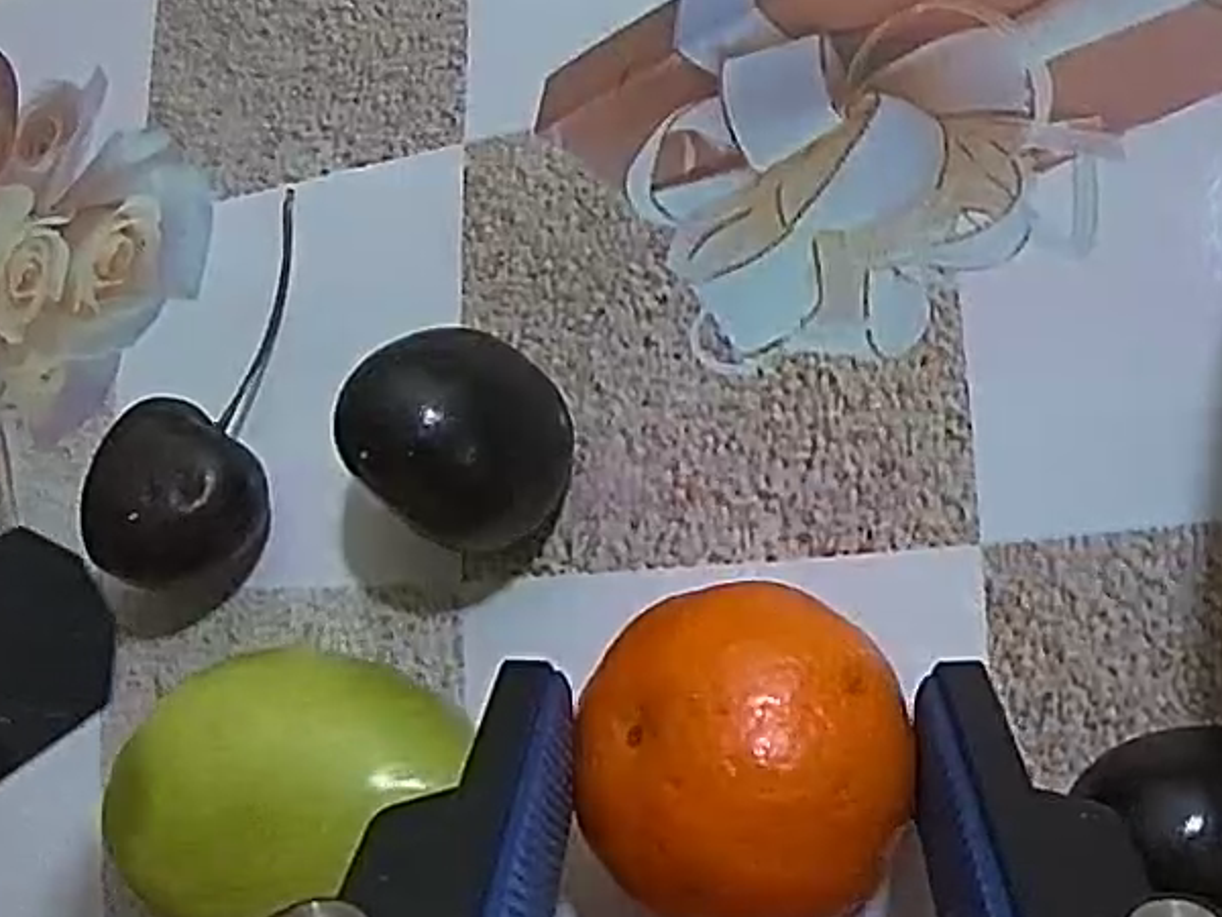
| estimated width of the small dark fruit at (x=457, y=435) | 2.8 cm |
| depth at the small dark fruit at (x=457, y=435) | 13.8 cm |
